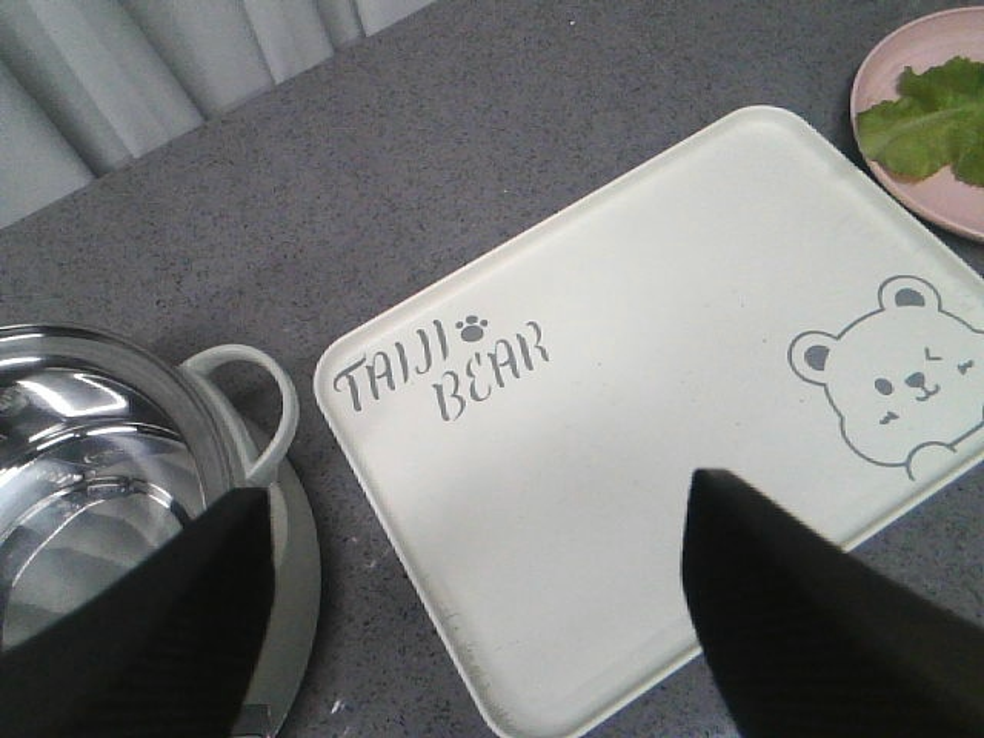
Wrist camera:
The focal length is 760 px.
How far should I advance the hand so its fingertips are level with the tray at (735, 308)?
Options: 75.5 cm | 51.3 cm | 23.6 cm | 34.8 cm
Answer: 34.8 cm
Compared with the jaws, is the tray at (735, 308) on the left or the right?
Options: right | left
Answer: right
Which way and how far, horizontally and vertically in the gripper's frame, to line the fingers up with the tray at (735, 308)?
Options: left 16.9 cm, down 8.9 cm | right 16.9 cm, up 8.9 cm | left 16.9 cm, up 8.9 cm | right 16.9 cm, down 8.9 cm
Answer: right 16.9 cm, down 8.9 cm
